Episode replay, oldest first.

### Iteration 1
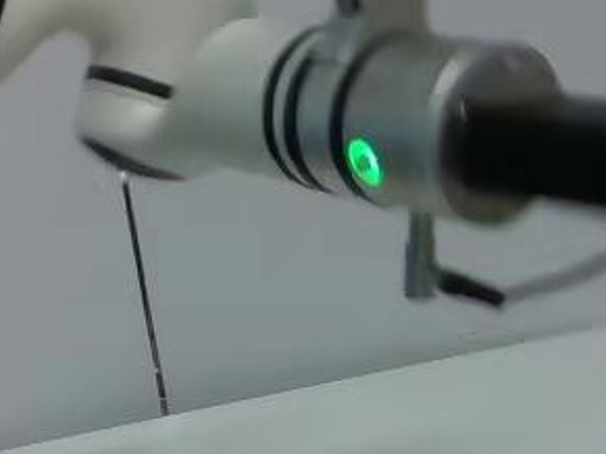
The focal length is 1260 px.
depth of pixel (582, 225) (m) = 0.948
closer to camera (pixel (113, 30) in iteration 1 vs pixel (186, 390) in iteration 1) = pixel (113, 30) in iteration 1

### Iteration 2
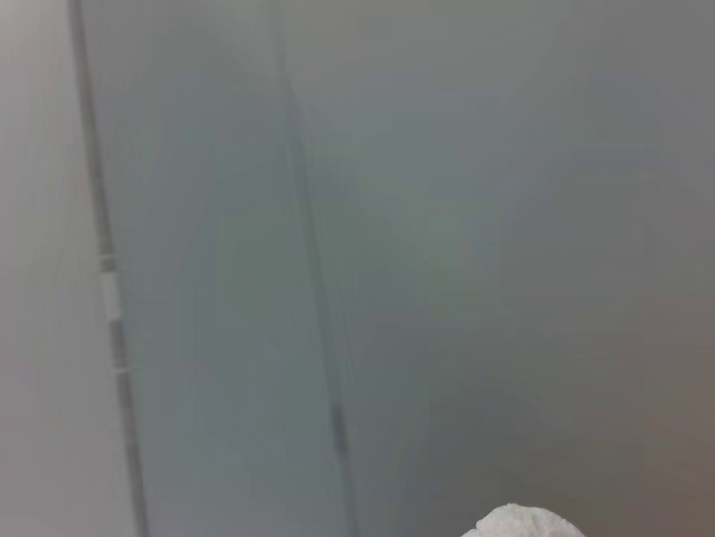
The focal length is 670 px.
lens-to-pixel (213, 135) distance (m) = 0.771

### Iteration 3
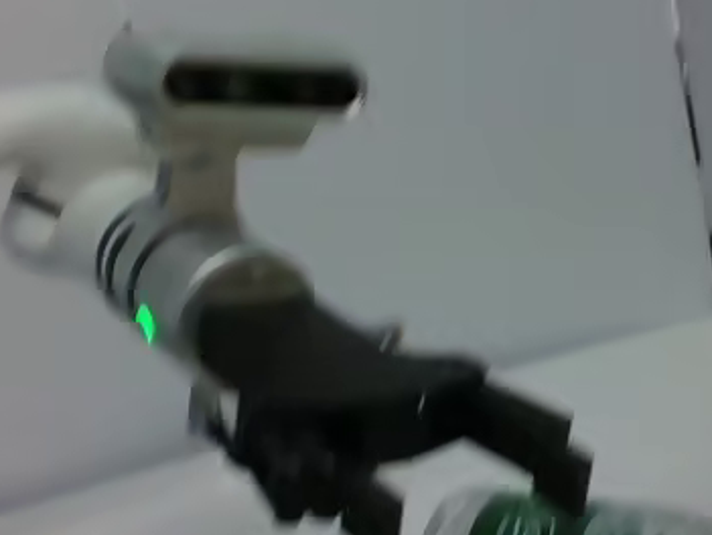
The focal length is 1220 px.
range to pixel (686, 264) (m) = 0.978
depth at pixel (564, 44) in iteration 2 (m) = 0.500

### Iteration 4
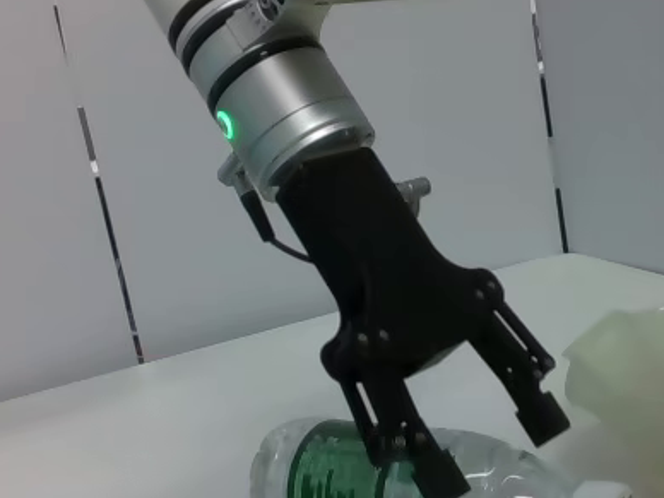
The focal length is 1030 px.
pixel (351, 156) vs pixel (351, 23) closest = pixel (351, 156)
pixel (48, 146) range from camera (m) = 0.876

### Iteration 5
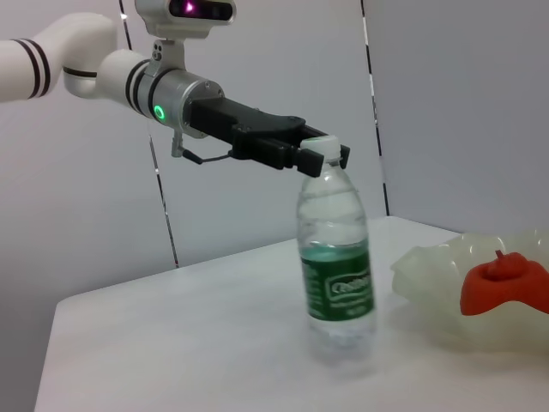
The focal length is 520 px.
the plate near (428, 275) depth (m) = 0.568
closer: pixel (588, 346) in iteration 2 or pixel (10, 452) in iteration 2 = pixel (588, 346) in iteration 2
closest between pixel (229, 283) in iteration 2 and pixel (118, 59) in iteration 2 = pixel (229, 283) in iteration 2
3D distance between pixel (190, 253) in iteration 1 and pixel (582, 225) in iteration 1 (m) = 0.294
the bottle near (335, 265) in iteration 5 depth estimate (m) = 0.441
